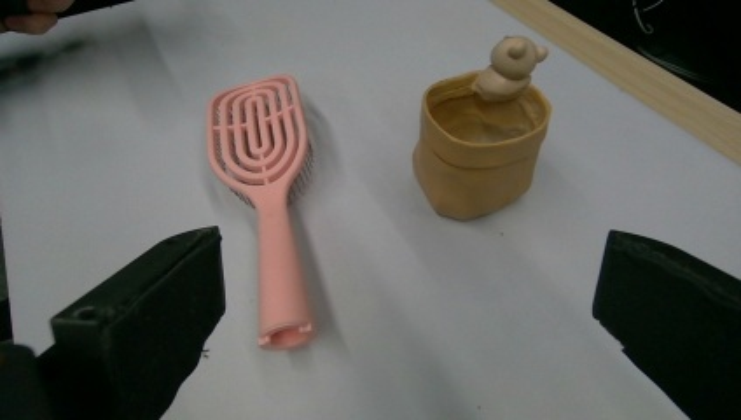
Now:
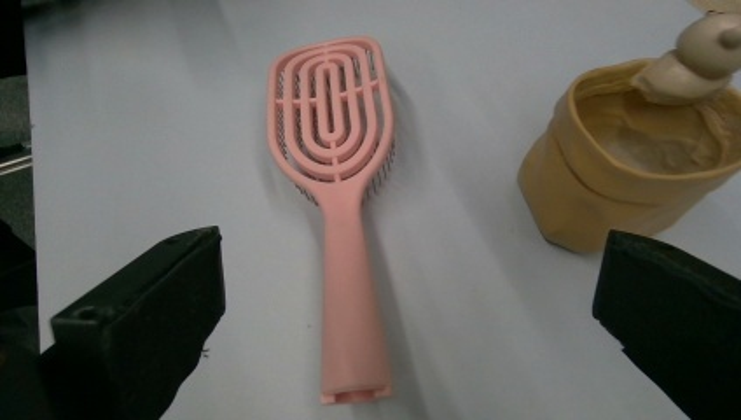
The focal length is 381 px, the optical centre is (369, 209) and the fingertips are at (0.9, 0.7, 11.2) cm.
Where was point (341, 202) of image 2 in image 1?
[270, 199]
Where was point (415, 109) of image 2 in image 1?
[330, 126]
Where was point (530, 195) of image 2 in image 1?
[421, 180]
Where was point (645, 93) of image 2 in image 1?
[481, 94]
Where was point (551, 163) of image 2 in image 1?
[425, 152]
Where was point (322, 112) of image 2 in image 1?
[251, 133]
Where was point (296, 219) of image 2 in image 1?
[237, 220]
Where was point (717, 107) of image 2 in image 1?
[528, 99]
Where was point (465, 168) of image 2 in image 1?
[373, 168]
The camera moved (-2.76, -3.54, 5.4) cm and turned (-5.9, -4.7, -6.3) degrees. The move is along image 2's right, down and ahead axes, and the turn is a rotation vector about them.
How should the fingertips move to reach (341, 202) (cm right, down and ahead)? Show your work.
Same point in image 1: (270, 199)
Lens distortion: small
Corrected for the turn = (270, 199) rotated by (5.9, 4.7, 6.3) degrees = (306, 151)
Shift in y = 151 - 202 = -51 px
Pixels from centre = 151 - 209 = -58 px
Depth = (focal length · move down - pixels from centre · move ahead) / shift = (381 · (-3.54) - (-58) · 5.4) / (-51) = (-1348.74 - (-313.2)) / (-51) = -1035.54 / (-51) = 20.3 cm
Right of the camera = (x - centre x) · depth / focal length = (341 - 369) · 20.3 / 381 = -1.5 cm
Down from the camera = (y - centre y) · depth / focal length = (202 - 209) · 20.3 / 381 = -0.4 cm
From the fingertips = (right, down, depth) - fingertips = (-1.5, -0.4, 20.3) - (0.9, 0.7, 11.2) = (-2.4, -1.1, 9.1) cm
Would closing now pinch that exact spot? no
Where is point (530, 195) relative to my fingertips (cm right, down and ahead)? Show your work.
Same point in image 1: (421, 180)
Lens distortion: small
Corrected for the turn = (421, 180) rotated by (5.9, 4.7, 6.3) degrees = (459, 147)
Shift in x = 459 - 530 = -71 px
Pixels from centre = 459 - 369 = 90 px
Depth = (focal length · move right - pixels from centre · move ahead) / shift = (381 · (-2.76) - 90 · 5.4) / (-71) = (-1051.56 - 486) / (-71) = -1537.56 / (-71) = 21.7 cm
Right of the camera = (x - centre x) · depth / focal length = (530 - 369) · 21.7 / 381 = 9.2 cm
Down from the camera = (y - centre y) · depth / focal length = (195 - 209) · 21.7 / 381 = -0.8 cm
From the fingertips = (right, down, depth) - fingertips = (9.2, -0.8, 21.7) - (0.9, 0.7, 11.2) = (8.3, -1.5, 10.5) cm
Would closing now pinch that exact spot? no
